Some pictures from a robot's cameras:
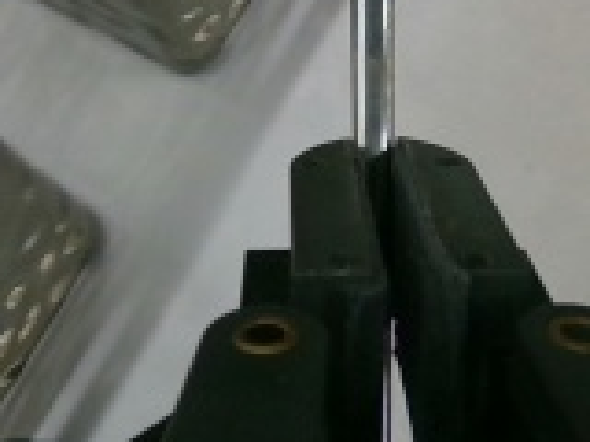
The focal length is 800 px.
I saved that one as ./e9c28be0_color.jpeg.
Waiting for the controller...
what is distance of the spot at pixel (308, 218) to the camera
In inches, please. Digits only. 3.5
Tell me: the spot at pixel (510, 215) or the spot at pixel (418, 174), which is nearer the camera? spot at pixel (418, 174)
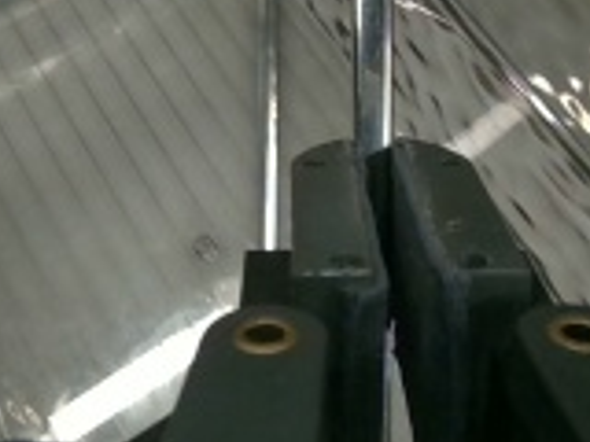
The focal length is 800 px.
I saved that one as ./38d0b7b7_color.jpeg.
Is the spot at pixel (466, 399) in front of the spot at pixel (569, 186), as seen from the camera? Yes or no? Yes.
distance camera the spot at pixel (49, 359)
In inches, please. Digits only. 9.3
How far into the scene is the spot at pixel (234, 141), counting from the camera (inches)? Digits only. 10.2
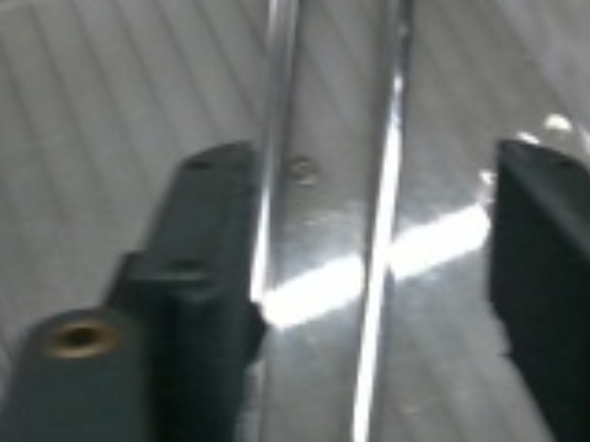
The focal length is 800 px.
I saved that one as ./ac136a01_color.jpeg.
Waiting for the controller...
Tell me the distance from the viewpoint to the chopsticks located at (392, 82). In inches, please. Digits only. 8.1
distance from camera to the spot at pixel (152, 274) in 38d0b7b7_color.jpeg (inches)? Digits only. 9.6
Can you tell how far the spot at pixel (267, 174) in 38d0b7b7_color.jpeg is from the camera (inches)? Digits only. 10.1
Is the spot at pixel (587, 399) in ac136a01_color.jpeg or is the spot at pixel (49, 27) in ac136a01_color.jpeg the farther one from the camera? spot at pixel (49, 27) in ac136a01_color.jpeg
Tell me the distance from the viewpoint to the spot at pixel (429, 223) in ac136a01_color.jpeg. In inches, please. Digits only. 7.7
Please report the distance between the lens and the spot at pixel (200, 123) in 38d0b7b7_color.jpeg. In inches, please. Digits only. 10.3
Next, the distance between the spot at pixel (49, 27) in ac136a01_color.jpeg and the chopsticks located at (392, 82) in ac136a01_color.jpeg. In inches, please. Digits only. 3.6
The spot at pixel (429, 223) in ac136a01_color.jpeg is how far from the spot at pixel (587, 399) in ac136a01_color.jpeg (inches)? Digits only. 4.6
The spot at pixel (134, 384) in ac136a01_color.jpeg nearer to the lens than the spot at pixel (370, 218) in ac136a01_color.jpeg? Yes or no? Yes.
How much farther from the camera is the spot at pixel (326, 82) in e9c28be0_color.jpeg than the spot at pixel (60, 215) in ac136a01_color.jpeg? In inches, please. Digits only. 1.6
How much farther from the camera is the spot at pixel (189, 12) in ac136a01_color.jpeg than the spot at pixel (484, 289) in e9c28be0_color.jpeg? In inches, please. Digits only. 5.3
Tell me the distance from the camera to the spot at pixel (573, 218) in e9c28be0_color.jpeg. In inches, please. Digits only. 8.4
